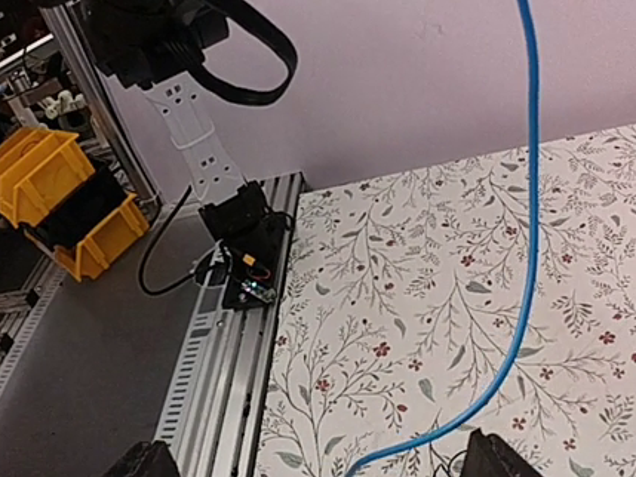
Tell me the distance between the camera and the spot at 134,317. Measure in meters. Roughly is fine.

0.73 m

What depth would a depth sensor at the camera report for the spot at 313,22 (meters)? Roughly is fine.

0.73 m

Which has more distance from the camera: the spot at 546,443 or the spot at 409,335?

the spot at 409,335

